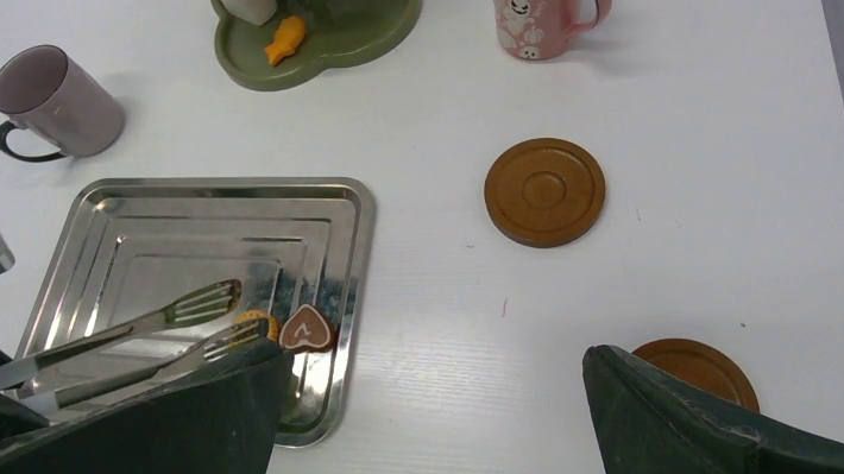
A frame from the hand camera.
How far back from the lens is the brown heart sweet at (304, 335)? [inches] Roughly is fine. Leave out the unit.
18

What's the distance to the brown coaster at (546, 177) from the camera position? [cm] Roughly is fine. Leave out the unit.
47

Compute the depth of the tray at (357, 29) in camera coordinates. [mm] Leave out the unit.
576

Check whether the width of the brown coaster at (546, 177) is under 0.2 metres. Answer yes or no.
Yes.

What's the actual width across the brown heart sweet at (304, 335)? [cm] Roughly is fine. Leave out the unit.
4

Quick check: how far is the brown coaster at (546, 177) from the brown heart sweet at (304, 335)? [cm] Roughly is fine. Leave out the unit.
26

